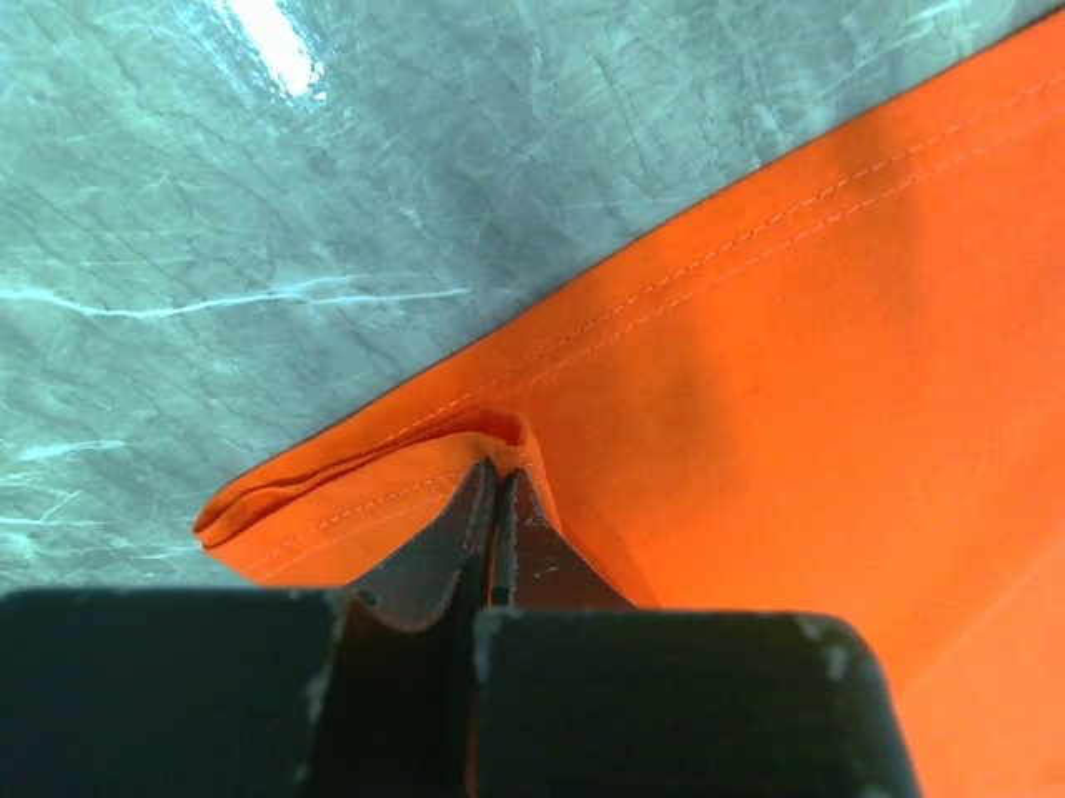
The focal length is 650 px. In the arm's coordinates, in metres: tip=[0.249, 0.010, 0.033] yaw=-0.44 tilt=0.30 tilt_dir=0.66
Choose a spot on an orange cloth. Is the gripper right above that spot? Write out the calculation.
Orange cloth: at (792, 406)
Going straight down, the gripper lands at: (496, 423)
Gap right in the picture ≈ 0.080 m
Gap up in the picture ≈ -0.001 m
Picture right, in the arm's axes = (cos(yaw), sin(yaw)) = (cos(-0.44), sin(-0.44)) = (0.905, -0.426)
Picture up, in the arm's axes = (-sin(yaw), cos(yaw)) = (0.426, 0.905)
Move = gap right × picture right + gap up × picture up = 0.080 × (0.905, -0.426) + (-0.001) × (0.426, 0.905) = (0.072, -0.035) m
New position = tip + move = (0.249, 0.010) + (0.072, -0.035) = (0.321, -0.025) m
Length of the move = √(0.072² + (-0.035)²) = 0.080 m
Lined up (within 0.02 m)? 0.080 ≥ 0.02, so no
